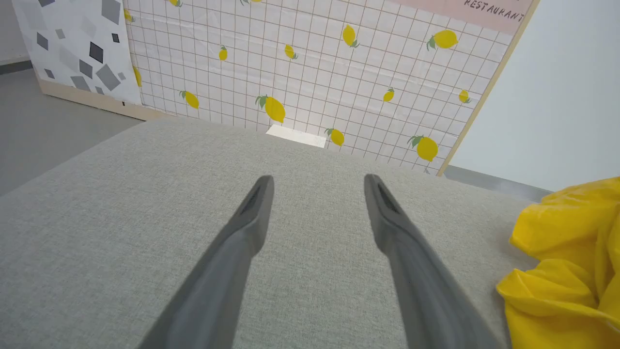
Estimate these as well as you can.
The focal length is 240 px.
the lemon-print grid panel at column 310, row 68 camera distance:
0.795 m
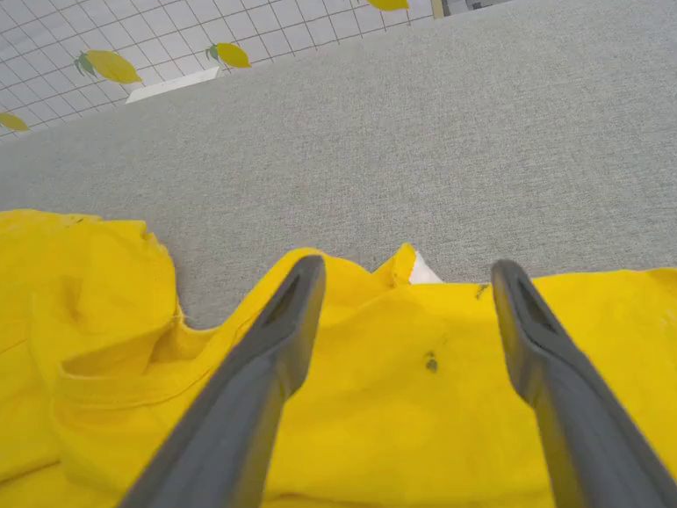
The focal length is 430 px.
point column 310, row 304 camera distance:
0.098 m
